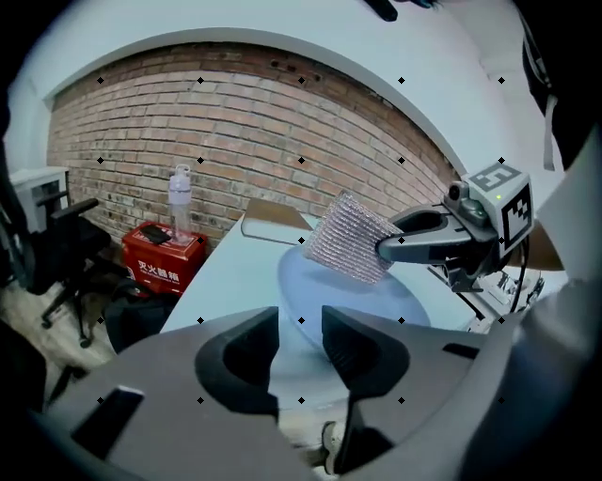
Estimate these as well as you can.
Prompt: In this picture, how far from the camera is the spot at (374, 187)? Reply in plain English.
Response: Maybe 27.1 inches.

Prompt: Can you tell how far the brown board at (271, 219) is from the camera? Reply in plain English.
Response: Maybe 12.8 inches.

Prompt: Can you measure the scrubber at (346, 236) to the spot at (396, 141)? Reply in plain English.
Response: Best guess: 32.6 inches.

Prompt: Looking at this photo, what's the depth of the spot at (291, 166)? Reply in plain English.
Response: That's 23.1 inches.

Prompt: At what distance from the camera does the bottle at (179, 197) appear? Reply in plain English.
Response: About 16.3 inches.

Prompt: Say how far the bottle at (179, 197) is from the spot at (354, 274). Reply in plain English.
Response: It's about 23.3 inches.

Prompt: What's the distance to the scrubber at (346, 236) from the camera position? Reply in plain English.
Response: I'd say 6.2 inches.

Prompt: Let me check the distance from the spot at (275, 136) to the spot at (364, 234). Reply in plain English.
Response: 23.2 inches or so.

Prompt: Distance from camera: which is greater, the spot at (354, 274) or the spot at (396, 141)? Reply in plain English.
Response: My answer is the spot at (396, 141).

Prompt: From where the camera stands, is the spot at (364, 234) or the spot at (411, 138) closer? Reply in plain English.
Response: Going with the spot at (364, 234).

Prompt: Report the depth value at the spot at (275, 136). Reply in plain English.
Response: 20.5 inches or so.

